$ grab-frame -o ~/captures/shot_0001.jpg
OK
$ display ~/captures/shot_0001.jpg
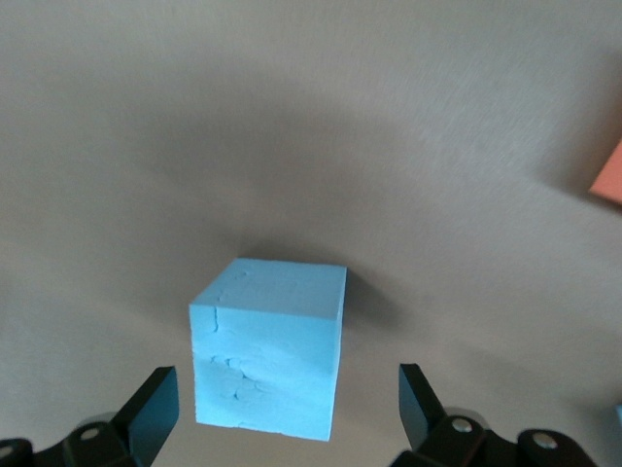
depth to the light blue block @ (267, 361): 15.7 cm
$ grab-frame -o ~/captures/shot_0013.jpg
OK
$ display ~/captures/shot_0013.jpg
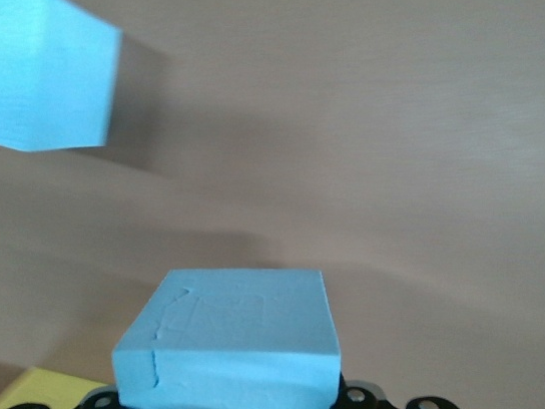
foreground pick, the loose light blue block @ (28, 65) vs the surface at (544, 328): the loose light blue block @ (28, 65)
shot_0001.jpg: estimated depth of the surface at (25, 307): 23.5 cm
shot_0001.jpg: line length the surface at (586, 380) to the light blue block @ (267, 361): 17.2 cm
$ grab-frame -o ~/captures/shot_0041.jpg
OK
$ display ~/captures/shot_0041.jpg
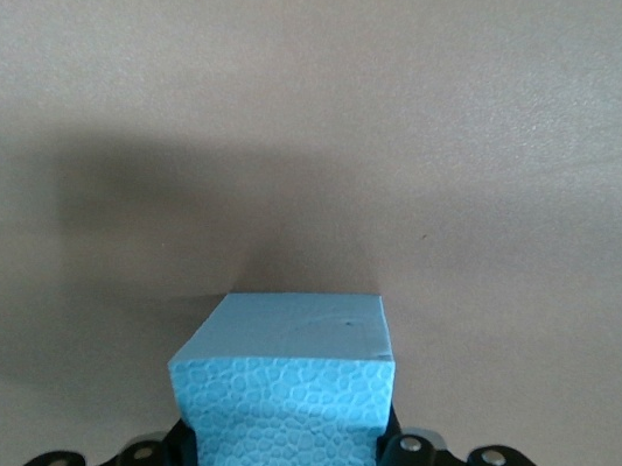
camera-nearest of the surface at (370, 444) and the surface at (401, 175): the surface at (370, 444)
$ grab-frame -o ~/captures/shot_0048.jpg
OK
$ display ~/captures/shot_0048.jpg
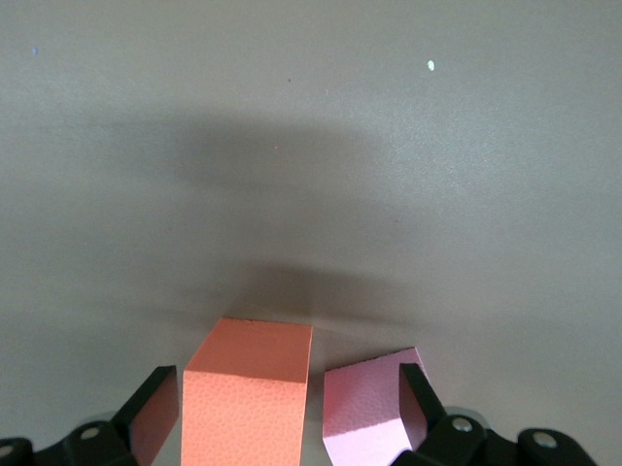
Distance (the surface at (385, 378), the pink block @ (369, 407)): 2.1 cm
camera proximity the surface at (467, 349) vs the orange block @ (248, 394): the orange block @ (248, 394)
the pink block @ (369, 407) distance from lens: 19.6 cm
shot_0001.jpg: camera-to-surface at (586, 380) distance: 19.9 cm
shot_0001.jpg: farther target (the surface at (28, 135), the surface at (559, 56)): the surface at (28, 135)
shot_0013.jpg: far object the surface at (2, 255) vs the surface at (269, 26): the surface at (2, 255)
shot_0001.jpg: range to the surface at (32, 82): 19.5 cm
